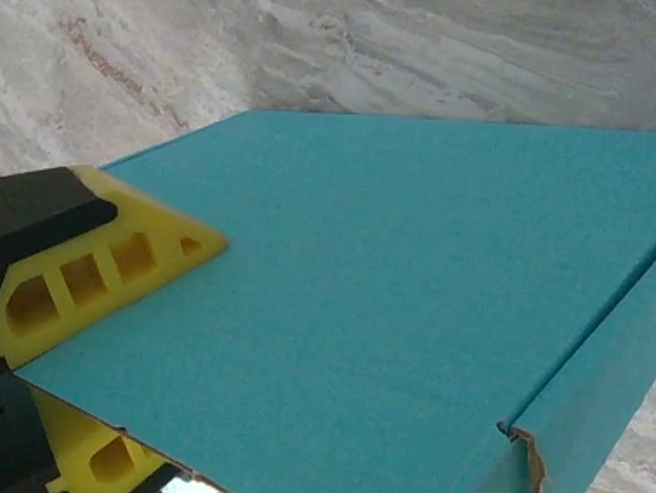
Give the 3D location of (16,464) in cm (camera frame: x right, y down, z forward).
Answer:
(-6.8, 4.7, 14.8)

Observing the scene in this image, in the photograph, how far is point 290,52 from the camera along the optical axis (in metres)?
0.274

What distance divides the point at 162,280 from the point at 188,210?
1.65 inches

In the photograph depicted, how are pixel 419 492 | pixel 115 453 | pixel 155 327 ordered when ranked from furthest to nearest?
pixel 115 453, pixel 155 327, pixel 419 492

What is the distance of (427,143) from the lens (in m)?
0.210

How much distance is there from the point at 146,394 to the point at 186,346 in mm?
15

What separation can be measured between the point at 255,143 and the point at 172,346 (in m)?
0.125

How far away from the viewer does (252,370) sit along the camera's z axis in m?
0.118

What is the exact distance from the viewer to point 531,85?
0.210 metres

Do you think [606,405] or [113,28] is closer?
[606,405]

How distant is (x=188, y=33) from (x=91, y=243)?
0.190 m

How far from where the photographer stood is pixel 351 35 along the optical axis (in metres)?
0.251

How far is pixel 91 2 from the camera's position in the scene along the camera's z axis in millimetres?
354

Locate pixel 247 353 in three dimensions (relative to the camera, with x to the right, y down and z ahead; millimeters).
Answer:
(-15, 20, 124)

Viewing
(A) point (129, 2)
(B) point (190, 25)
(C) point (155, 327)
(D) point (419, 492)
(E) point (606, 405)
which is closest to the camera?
(D) point (419, 492)

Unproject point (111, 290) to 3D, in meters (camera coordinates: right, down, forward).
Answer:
(-0.047, 0.010, 0.151)

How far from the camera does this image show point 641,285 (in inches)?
4.88

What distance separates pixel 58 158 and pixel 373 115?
10.46 inches

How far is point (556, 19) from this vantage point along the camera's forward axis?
0.650 feet

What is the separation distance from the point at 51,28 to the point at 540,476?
14.81 inches

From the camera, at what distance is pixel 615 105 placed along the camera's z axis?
7.64 inches

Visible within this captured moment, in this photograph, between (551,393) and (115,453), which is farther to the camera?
(115,453)

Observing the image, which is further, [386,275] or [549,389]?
[386,275]
